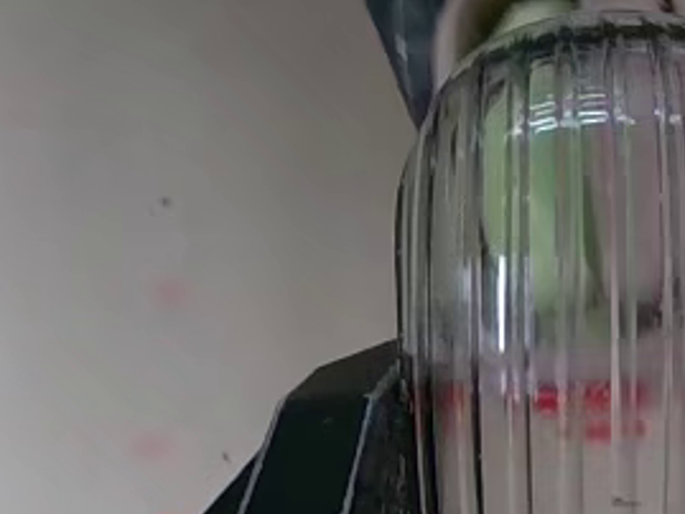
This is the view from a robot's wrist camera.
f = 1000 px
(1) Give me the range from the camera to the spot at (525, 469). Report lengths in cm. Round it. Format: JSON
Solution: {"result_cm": 8}
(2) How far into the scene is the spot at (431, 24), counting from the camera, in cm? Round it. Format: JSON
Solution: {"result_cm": 17}
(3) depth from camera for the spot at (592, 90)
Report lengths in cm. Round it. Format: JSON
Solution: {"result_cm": 9}
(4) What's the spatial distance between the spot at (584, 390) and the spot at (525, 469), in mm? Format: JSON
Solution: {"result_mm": 9}
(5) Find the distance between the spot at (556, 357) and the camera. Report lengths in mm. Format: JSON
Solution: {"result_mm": 79}
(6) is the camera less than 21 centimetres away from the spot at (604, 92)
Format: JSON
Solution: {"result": true}
